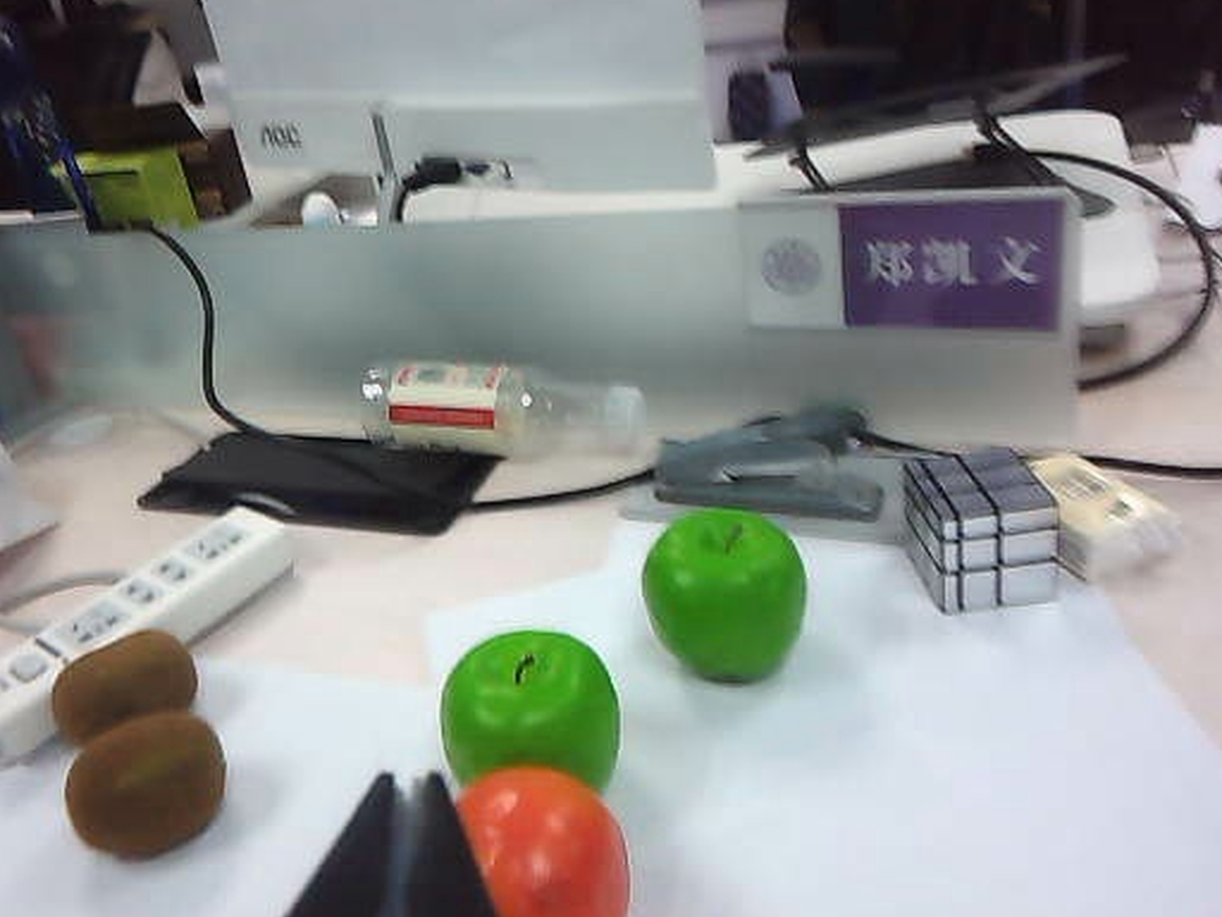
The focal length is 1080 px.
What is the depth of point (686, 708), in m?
0.53
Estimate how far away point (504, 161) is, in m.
0.90
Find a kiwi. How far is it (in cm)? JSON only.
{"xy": [146, 784], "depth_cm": 49.3}
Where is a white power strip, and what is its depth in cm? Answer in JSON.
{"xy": [225, 559], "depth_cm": 66.6}
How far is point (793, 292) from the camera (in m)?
0.69
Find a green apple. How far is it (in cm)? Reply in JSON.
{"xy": [528, 700], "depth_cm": 45.6}
